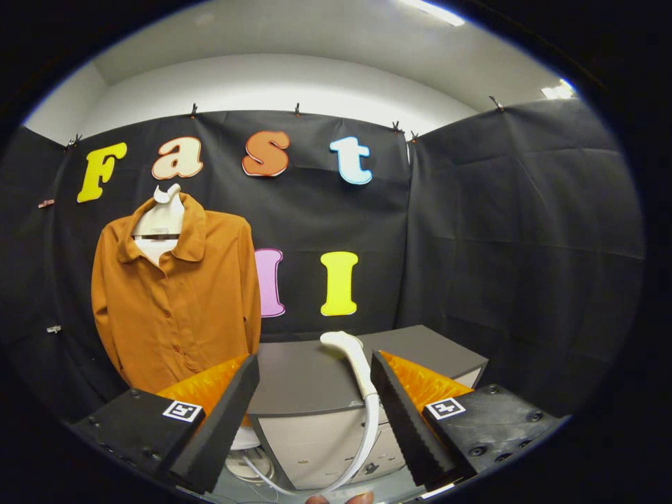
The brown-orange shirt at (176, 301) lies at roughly 387 millimeters from the camera.
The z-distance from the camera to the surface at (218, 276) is 428 millimeters.
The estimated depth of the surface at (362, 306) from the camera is 1032 millimeters.
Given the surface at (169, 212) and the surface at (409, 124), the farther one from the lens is the surface at (409, 124).
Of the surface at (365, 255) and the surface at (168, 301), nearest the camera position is the surface at (168, 301).
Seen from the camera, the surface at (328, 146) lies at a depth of 957 millimeters.
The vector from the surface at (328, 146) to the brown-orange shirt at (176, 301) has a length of 937 millimeters.
